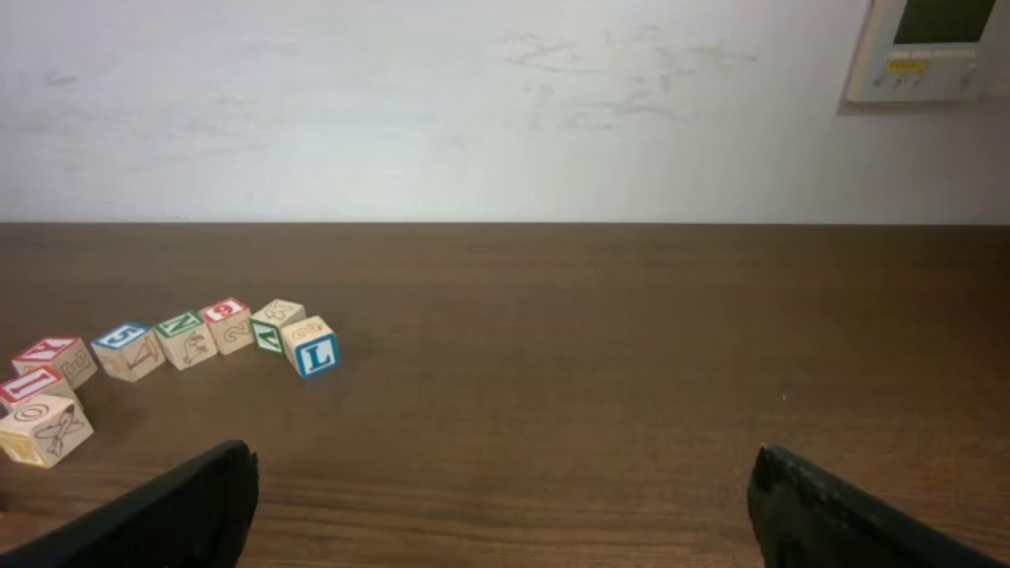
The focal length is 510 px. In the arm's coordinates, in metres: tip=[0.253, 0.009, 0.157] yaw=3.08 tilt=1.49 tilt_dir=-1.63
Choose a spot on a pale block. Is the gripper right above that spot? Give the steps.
Pale block: at (48, 426)
Spot straight below the gripper: below the image
Error right in the image: about -0.280 m
Error up in the image: about 0.158 m
Image right, in the arm's axes = (cos(yaw), sin(yaw)) = (cos(3.08), sin(3.08)) = (-0.998, 0.062)
Image up, in the arm's axes = (-sin(yaw), cos(yaw)) = (-0.062, -0.998)
Move = error right * image right + error up * image up = -0.280 * (-0.998, 0.062) + 0.158 * (-0.062, -0.998) = (0.270, -0.175) m
Goal = tip + move = (0.253, 0.009) + (0.270, -0.175) = (0.523, -0.166) m
Length of the move = sqrt(0.270^2 + (-0.175)^2) = 0.322 m
Lined up (within 0.02 m)? 0.322 >= 0.02, so no
